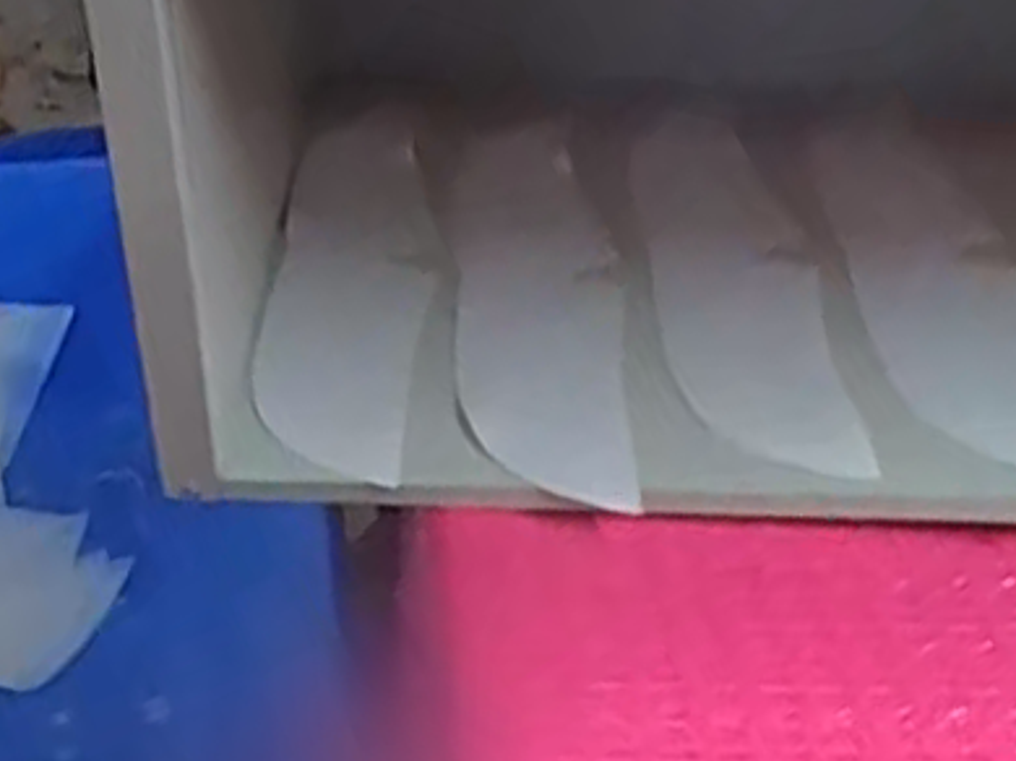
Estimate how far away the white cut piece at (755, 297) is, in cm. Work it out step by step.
Endpoints: (679, 112), (788, 464)
Real size: about 14.2 cm
Size in the image = sqrt((788 - 679)^2 + (464 - 112)^2) = 368 px
Focal length: about 1540 px
Distance from the camera = focal length * real size / size in the image = 1540 * 14.2 / 368 = 59.4 cm
